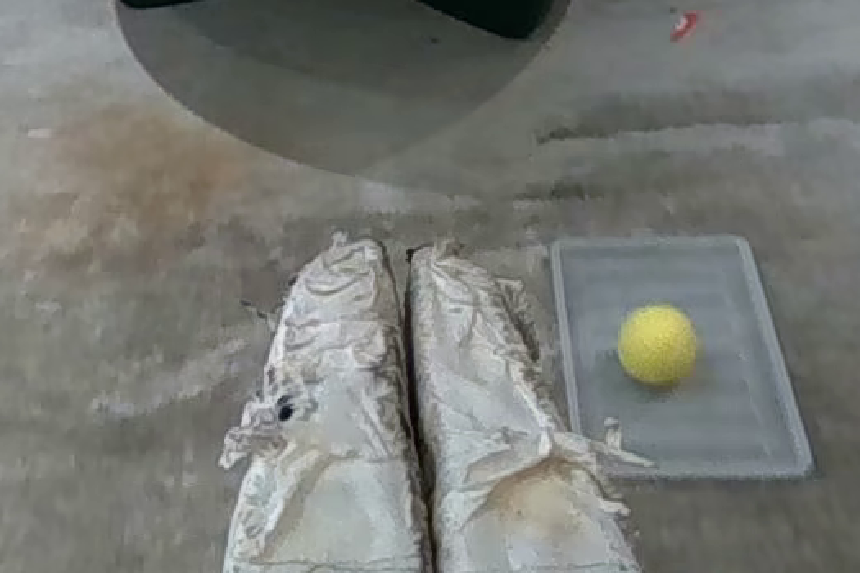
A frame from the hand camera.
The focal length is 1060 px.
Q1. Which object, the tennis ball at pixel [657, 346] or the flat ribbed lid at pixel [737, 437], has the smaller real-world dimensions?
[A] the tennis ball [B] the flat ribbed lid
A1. A

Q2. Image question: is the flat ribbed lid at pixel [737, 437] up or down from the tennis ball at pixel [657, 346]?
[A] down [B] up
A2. A

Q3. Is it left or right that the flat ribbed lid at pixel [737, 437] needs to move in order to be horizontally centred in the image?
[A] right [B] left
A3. B

